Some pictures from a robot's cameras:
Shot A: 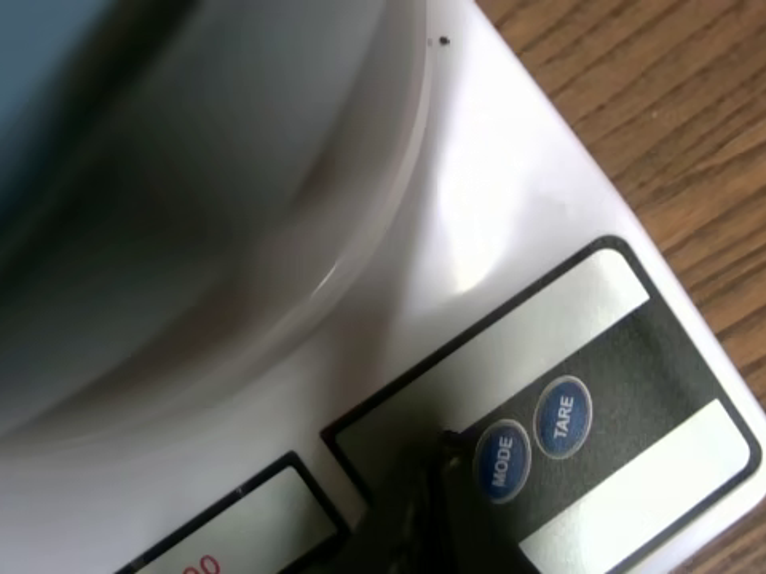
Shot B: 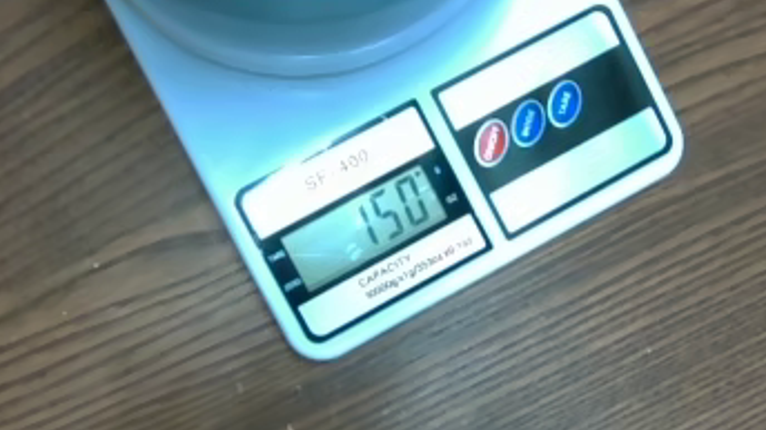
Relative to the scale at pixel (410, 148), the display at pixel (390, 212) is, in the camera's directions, 0.3 in left, 0.8 in down and 0.0 in back.
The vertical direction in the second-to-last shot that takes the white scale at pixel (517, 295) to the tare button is down.
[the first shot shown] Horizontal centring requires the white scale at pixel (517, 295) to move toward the left.
